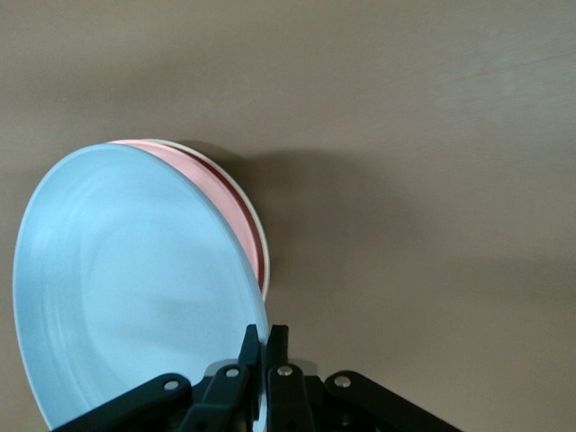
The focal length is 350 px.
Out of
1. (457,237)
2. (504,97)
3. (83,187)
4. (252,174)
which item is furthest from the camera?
(252,174)

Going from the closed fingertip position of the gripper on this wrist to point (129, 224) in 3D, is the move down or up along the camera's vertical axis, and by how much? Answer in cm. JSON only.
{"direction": "up", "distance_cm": 5.6}

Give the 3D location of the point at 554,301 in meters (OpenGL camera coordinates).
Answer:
(0.185, -0.059, -0.241)

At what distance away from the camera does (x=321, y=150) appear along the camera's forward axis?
0.262 m

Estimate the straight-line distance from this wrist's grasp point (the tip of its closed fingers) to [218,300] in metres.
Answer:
0.041

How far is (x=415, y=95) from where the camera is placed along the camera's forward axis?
237mm

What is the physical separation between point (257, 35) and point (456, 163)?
0.170m

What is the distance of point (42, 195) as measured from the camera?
0.657ft

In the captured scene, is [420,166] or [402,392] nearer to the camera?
[420,166]

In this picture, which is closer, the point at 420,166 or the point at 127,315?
the point at 127,315

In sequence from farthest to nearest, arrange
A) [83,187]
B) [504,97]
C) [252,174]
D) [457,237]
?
[252,174]
[457,237]
[504,97]
[83,187]

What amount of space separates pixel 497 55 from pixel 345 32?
9.9 centimetres

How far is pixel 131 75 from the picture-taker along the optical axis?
290mm

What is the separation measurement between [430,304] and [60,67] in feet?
1.223

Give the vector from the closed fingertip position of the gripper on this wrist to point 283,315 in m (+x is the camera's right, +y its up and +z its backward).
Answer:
(0.005, -0.024, -0.135)

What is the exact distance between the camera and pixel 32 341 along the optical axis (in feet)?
0.722

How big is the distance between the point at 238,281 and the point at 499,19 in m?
0.224

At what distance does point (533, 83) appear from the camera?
0.218m

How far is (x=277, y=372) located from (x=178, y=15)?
0.886 feet

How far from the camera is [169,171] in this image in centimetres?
15.8

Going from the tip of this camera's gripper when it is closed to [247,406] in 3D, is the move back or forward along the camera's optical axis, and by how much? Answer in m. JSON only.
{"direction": "back", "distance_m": 0.048}

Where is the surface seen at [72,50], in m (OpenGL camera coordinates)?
(-0.190, 0.145, -0.300)

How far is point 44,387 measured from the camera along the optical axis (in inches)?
8.52

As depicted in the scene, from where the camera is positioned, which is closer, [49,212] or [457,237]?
[49,212]

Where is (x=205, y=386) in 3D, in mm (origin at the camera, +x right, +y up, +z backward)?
(-29, -57, -117)

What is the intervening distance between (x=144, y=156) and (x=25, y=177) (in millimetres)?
261

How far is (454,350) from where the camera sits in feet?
0.882
